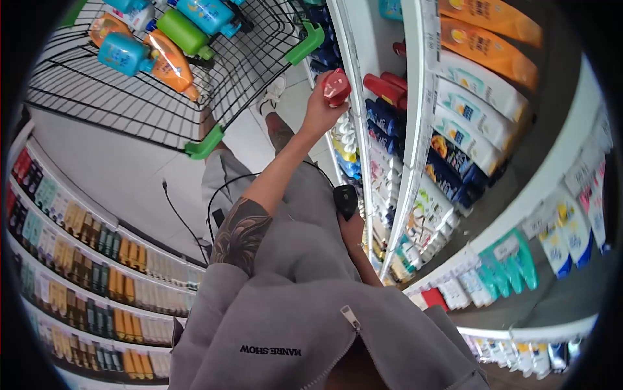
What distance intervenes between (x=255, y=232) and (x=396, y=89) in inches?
25.44

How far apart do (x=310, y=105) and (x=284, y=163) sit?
13.1cm

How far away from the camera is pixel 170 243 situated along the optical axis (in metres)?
1.581

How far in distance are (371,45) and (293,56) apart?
42.4 centimetres

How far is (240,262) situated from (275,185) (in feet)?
0.449

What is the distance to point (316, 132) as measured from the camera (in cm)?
36.0

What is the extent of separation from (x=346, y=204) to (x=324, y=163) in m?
1.074

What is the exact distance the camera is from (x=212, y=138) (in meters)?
0.350

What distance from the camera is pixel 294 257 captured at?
14.09 inches

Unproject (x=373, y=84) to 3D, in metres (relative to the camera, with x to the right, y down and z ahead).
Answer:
(0.214, -0.400, 0.602)

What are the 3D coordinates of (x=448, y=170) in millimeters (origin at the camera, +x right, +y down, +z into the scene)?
(342, -70, 420)

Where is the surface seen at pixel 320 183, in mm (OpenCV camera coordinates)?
(23, -44, 604)

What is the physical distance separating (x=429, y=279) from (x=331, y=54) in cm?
110.7

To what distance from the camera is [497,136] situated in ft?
0.755

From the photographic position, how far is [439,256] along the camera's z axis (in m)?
1.039

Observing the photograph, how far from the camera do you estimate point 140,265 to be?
111.4cm

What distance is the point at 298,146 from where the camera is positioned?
34.9 centimetres

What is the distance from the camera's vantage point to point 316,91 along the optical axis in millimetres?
354
